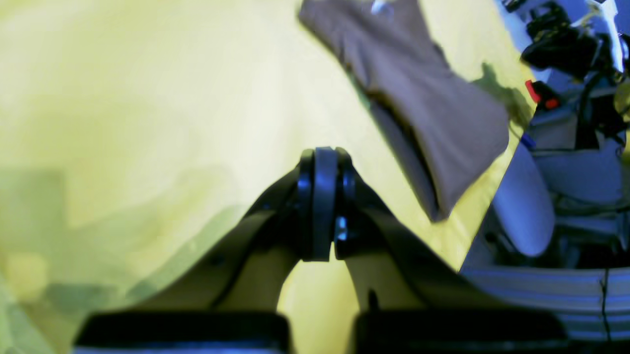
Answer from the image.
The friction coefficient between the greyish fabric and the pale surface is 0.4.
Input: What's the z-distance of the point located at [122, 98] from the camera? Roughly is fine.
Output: approx. 16cm
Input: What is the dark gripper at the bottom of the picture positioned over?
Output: It is over a pale, cream-yellow surface.
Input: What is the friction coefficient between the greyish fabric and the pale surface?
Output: The friction coefficient between them is 0.4.
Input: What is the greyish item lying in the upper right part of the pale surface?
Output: A piece of cloth
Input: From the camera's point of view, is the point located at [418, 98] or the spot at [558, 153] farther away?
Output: the spot at [558, 153]
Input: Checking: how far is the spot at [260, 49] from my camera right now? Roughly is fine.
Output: approx. 22cm
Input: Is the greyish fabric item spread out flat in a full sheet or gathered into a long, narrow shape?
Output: Gathered into a long, narrow shape
